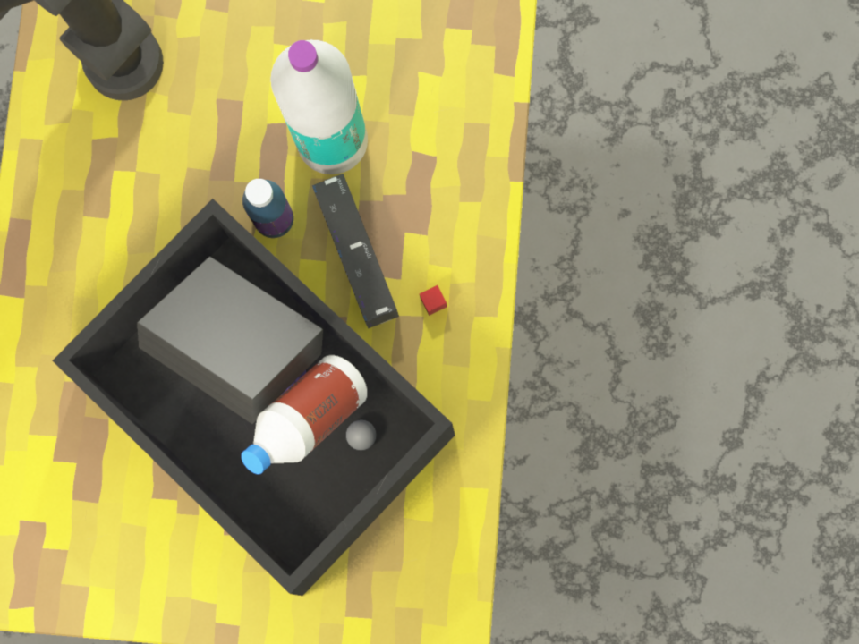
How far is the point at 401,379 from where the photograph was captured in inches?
73.31

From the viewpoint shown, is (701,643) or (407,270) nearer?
(407,270)

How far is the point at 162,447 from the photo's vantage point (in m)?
1.92

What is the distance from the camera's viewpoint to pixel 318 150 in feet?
6.34

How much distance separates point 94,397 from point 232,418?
181mm

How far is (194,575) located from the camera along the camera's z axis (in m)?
1.95

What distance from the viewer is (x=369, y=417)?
197.4cm

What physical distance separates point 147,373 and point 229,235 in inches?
7.62

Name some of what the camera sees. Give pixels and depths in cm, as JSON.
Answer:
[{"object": "block", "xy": [433, 300], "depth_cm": 197.4}]

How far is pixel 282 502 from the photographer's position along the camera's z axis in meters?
1.96

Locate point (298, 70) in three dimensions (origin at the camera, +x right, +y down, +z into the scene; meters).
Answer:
(-0.138, -0.265, 1.744)

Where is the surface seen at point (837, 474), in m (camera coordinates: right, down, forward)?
(0.664, 0.249, 2.705)

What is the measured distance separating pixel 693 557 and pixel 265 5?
1.18m

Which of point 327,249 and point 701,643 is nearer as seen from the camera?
point 327,249

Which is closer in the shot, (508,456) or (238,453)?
(238,453)

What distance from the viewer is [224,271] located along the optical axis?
1.89 m

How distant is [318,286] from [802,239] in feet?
3.56

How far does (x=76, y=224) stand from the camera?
2036 mm
